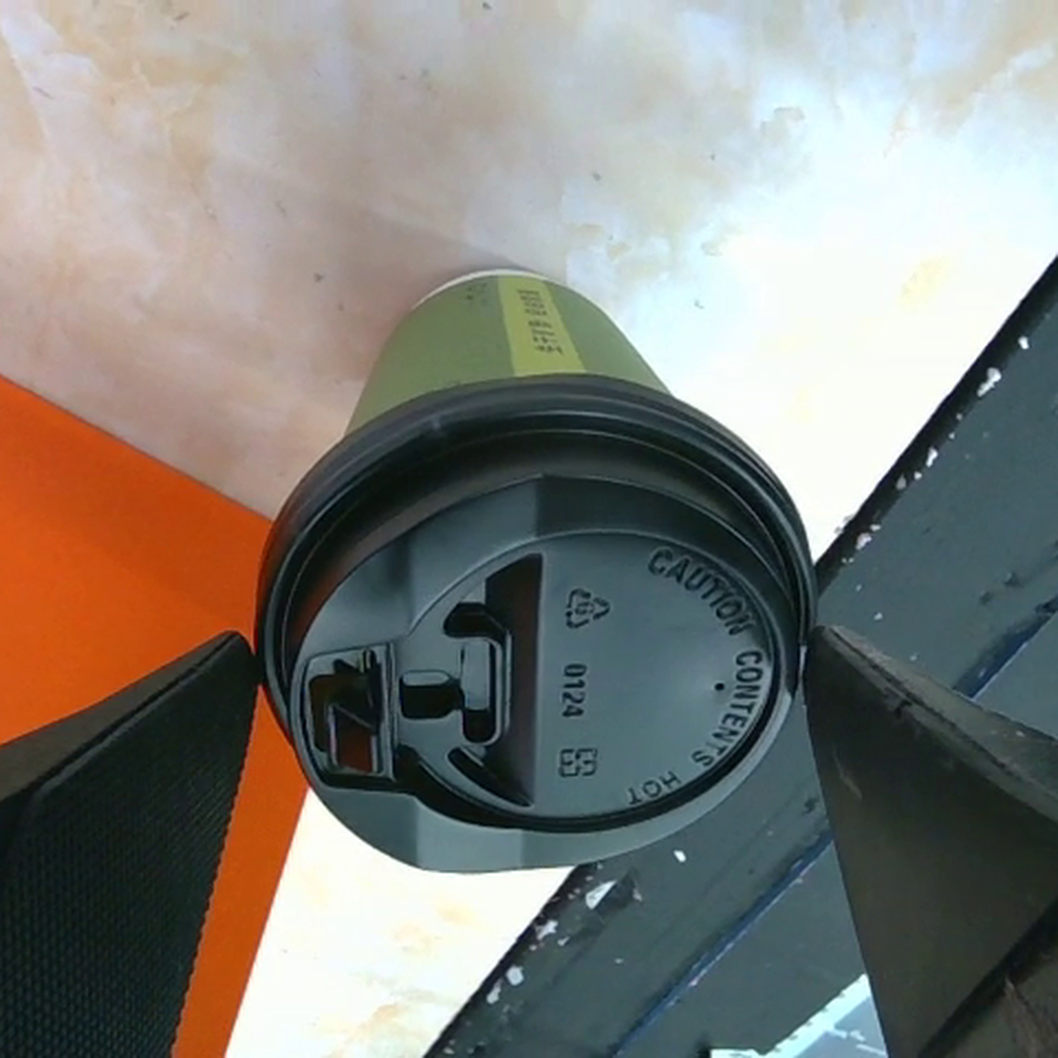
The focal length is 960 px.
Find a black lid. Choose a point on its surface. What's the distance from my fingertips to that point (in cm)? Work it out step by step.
Where the fingertips would meet: at (529, 653), depth ≈ 14.9 cm
Black lid: at (536, 571), depth ≈ 11.9 cm
Forward = object depth - fingertip depth = 11.9 - 14.9 = -3.0 cm
Right of the fingertips ≈ 0.1 cm
Down from the fingertips ≈ -1.4 cm
Distance = √(forward² + right² + down²) = √((-3.0)² + 0.1² + (-1.4)²) = 3.3 cm
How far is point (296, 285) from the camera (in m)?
0.237
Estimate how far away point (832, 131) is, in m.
0.214
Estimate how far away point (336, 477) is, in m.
0.127
